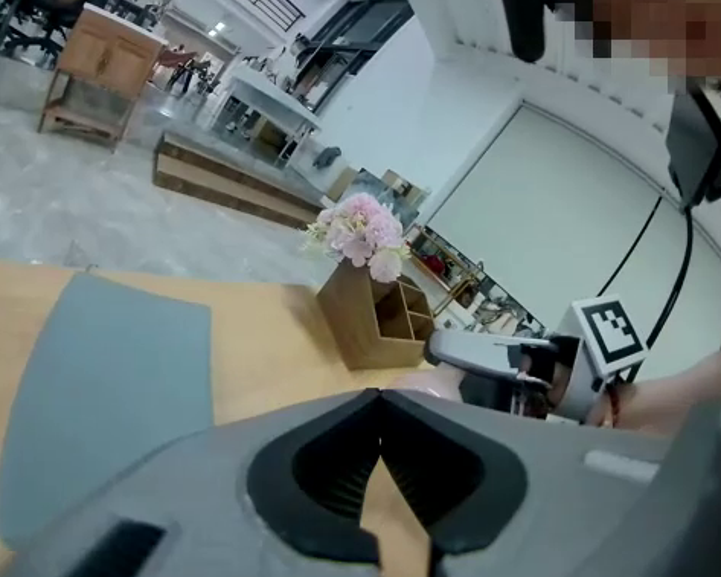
**Question:** Looking at this photo, what's the depth of the point at x=369, y=103? (in meters) Leave out the unit.
**Answer:** 2.64

**Question:** How far from the camera would you say the point at x=426, y=270 is? (in meters) Leave out the unit.
**Answer:** 1.84

**Question:** How far into the scene is the point at x=395, y=316, counting from the camera? (in meters) Leave out the unit.
**Answer:** 0.40

**Question:** Hey, which is nearer the camera, the point at x=247, y=332 or the point at x=217, y=171?
**Answer:** point at x=247, y=332

**Question:** Let me check the distance from the point at x=458, y=186 to the point at x=369, y=103. (in meters) Leave out the unit.
**Answer:** 1.82

**Question:** Depth to the point at x=458, y=186, please. (in meters) Leave out the unit.
**Answer:** 2.18

**Question:** Estimate the true distance between the point at x=426, y=270 and the point at x=247, y=332. (in meters) Leave out the unit.
**Answer:** 1.72

**Question:** How much distance separates the camera from the point at x=535, y=109? (in meters) Leave out the unit.
**Answer:** 1.68

